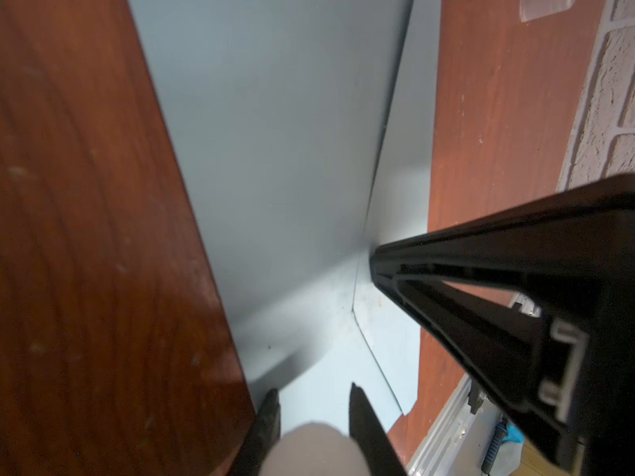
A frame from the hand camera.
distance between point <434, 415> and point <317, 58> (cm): 29.8
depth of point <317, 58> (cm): 7.9
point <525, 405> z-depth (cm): 7.4
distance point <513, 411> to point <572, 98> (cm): 50.4
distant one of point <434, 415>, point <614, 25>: point <614, 25>
